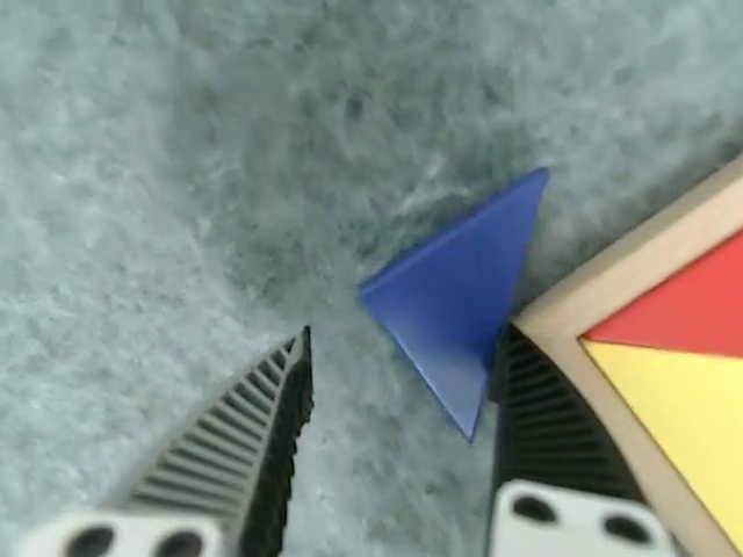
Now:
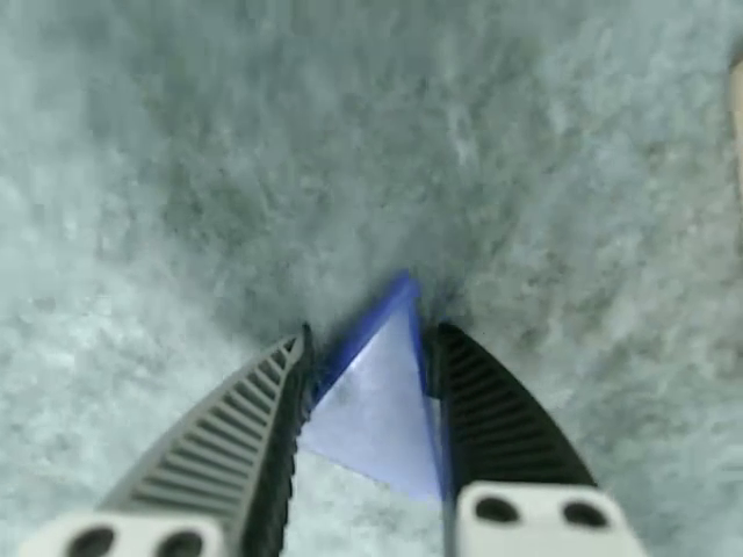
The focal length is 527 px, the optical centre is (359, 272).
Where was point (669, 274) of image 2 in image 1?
hidden
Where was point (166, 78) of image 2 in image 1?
[146, 395]
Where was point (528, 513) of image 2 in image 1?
on the gripper
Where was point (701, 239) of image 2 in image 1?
hidden
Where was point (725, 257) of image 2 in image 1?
hidden
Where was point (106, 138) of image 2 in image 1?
[119, 433]
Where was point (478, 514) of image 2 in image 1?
on the gripper
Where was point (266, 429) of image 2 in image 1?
on the gripper
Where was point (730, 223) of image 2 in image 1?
hidden
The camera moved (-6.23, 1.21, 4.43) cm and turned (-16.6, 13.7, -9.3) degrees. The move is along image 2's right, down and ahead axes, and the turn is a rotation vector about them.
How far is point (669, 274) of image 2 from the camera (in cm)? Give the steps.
Match in image 1: hidden, so can't triangulate
Estimated depth ≈ 12.0 cm
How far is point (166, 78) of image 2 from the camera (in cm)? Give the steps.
Match in image 1: (146, 395)
Lens distortion: small
Without the rotation = (146, 395) rotated by (16.6, -13.7, 9.3) degrees = (-22, 195)
Disparity in x = -22 - 166 = -188 px
Pixels from centre = -22 - 359 = -381 px
Depth = (focal length * move right - pixels from centre * move ahead) / disparity = (527 * (-6.23) - (-381) * 4.43) / (-188) = (-3283.21 - (-1687.83)) / (-188) = -1595.38 / (-188) = 8.5 cm
